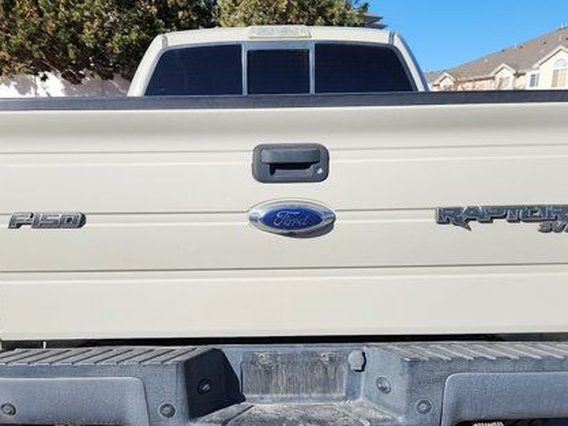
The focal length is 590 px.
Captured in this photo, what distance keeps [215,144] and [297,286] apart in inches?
23.9

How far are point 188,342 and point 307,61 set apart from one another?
93.9 inches

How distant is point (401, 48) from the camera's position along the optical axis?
166 inches

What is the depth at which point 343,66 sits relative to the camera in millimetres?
4092

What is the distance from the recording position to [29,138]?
6.88ft

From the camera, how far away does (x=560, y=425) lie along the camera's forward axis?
3.61 m

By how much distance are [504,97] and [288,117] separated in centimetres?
79

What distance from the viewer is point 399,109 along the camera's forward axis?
2.13 m

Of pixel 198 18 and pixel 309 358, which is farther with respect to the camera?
pixel 198 18

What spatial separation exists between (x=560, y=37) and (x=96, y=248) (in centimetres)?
6274

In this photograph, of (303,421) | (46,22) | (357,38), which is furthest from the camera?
(46,22)

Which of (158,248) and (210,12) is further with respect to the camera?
(210,12)

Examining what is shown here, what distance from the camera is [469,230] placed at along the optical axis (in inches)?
85.7

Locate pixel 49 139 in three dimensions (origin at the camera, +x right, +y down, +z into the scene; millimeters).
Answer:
(-834, -260, 2107)

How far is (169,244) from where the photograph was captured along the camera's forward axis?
215cm

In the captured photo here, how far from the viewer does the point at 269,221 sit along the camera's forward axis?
2.14 meters

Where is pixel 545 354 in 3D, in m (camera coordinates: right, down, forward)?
(0.95, 0.52, 2.13)

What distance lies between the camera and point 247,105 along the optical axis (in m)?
2.13

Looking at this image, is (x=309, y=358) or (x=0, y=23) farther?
(x=0, y=23)

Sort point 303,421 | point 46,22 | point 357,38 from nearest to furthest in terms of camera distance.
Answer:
point 303,421
point 357,38
point 46,22

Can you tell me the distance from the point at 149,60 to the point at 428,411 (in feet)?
9.86

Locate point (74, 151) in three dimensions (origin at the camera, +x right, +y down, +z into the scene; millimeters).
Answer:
(-751, -217, 2117)

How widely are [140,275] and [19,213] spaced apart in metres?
0.48
